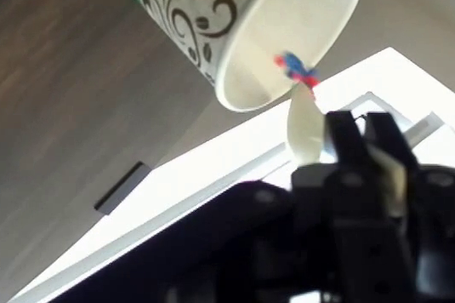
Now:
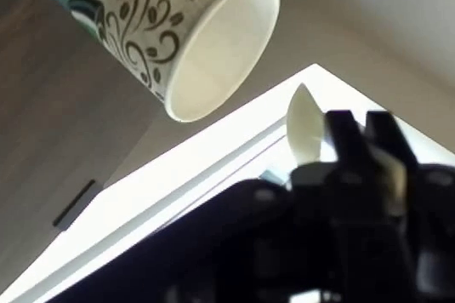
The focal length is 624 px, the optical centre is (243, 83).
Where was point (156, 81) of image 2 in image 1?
[206, 59]
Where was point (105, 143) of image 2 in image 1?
[153, 124]
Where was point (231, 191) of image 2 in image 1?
on the gripper
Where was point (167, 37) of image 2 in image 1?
[223, 4]
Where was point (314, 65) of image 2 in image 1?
[388, 50]
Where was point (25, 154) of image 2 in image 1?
[61, 132]
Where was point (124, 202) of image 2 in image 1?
[179, 180]
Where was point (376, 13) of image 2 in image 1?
out of view
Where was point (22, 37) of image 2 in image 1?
out of view
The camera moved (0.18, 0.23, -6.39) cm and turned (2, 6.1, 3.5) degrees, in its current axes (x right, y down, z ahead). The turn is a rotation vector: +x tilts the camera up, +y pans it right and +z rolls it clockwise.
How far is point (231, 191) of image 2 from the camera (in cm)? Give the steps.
Same point in image 1: it moves with the camera, so can't triangulate
Depth by eye ≈ 12.1 cm
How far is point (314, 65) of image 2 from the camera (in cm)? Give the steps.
Same point in image 1: (388, 50)
Lens distortion: small
Without the rotation = (388, 50) rotated by (-2, -6.1, -3.5) degrees = (318, 66)
Disparity in x = 318 - 314 = 4 px, too small to triangulate
Depth by eye ≈ 157.7 cm
